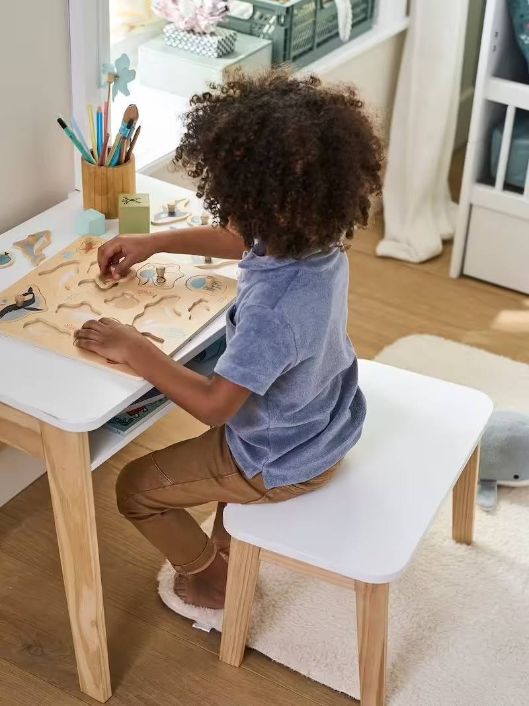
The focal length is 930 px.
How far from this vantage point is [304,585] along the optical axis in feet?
5.61

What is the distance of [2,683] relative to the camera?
59.7 inches

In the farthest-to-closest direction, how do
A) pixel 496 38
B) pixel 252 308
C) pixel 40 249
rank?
1. pixel 496 38
2. pixel 40 249
3. pixel 252 308

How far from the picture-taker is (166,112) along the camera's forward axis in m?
2.24

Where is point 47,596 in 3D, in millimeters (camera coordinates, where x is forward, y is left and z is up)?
(1682, 391, -439)

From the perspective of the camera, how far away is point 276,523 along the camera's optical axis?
1.32 meters

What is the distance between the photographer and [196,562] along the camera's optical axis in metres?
1.54

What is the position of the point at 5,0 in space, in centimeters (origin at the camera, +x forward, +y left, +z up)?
(149, 41, 56)

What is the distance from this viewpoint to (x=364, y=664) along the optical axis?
4.63ft

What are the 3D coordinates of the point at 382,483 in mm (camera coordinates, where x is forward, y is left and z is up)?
(1387, -175, -194)

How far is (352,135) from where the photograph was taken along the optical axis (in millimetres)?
1177

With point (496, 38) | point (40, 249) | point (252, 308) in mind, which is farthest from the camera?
point (496, 38)

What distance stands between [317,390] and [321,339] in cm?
10

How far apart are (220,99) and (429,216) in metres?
1.64

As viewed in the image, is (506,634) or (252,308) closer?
(252,308)

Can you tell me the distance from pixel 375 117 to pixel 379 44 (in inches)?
57.8

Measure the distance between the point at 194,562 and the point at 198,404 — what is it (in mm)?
409

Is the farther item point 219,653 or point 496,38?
point 496,38

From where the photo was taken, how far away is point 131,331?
128cm

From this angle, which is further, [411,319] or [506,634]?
[411,319]

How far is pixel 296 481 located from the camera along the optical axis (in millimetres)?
1349

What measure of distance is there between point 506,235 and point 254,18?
892mm

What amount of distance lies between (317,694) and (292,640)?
108mm
